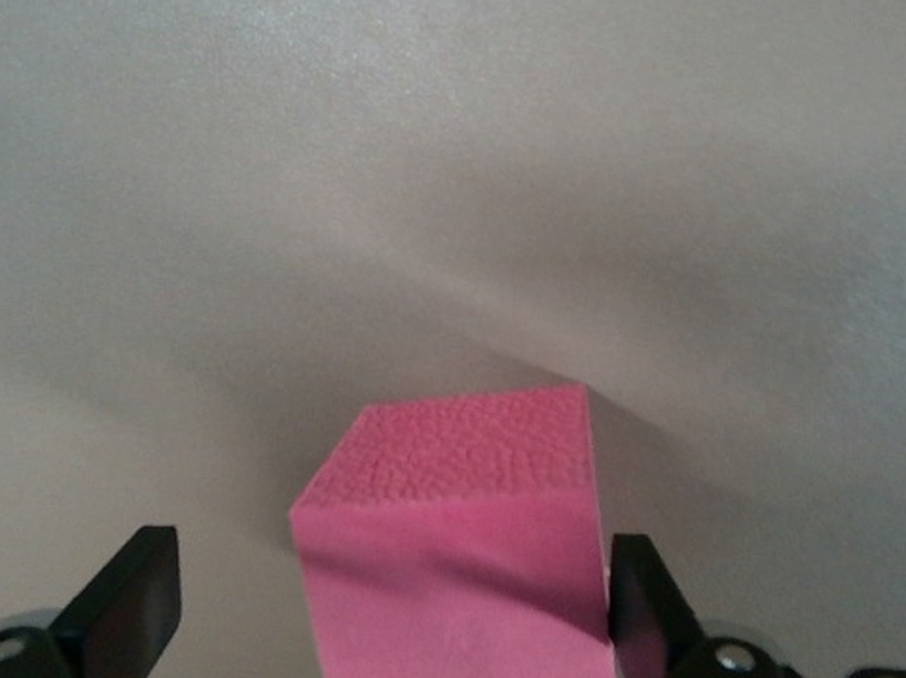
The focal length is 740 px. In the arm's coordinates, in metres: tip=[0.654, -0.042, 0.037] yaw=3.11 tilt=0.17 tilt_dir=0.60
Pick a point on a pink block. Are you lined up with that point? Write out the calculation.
Pink block: at (446, 527)
Going straight down, the gripper lands at: (395, 571)
Offset right in the picture ≈ 0.014 m
Offset up in the picture ≈ 0.022 m
Picture right, in the arm's axes = (cos(yaw), sin(yaw)) = (cos(3.11), sin(3.11)) = (-1.000, 0.032)
Picture up, in the arm's axes = (-sin(yaw), cos(yaw)) = (-0.032, -1.000)
Move = offset right · picture right + offset up · picture up = 0.014 · (-1.000, 0.032) + 0.022 · (-0.032, -1.000) = (-0.015, -0.022) m
New position = tip + move = (0.654, -0.042) + (-0.015, -0.022) = (0.639, -0.064) m
Distance to move = √((-0.015)² + (-0.022)²) = 0.027 m
Lined up (within 0.02 m)? 0.027 ≥ 0.02, so no
